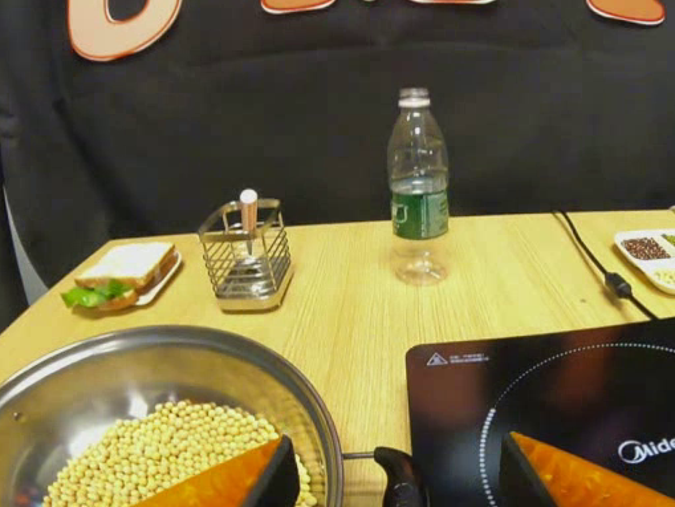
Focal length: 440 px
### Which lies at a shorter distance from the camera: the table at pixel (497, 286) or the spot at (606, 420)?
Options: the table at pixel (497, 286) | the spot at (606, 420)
the spot at (606, 420)

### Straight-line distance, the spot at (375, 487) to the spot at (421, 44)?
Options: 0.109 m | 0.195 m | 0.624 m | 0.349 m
0.624 m

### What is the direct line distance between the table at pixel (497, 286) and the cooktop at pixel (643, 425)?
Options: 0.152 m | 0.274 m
0.274 m

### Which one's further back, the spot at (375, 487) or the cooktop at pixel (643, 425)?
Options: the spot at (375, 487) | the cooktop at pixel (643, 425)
the spot at (375, 487)

